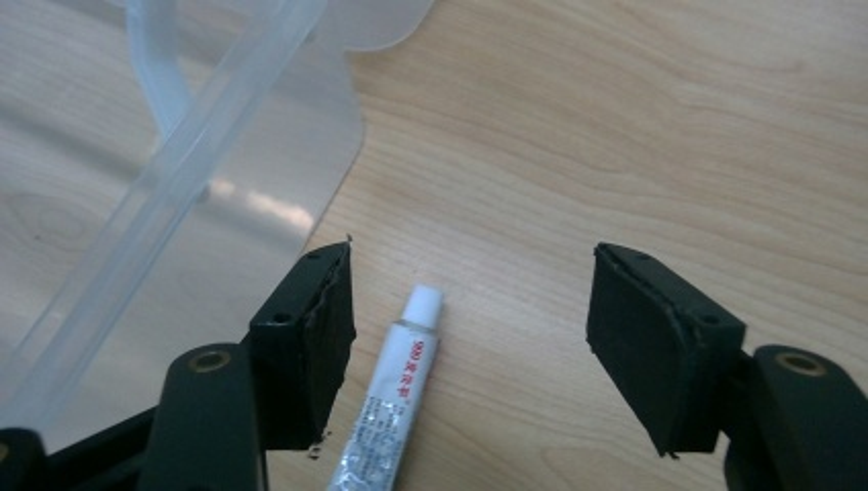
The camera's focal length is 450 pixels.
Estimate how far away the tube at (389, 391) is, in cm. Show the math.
Physical size ≈ 2.0 cm
Opposite edges: (369, 384), (419, 403)
Size in the image = √((419 − 369)² + (403 − 384)²) = 53 px
Distance from the camera = focal length × physical size / size in the image = 450 × 2.0 / 53 = 17.0 cm
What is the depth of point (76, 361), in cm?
9.5
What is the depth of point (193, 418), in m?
0.056
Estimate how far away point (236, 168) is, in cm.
21.9
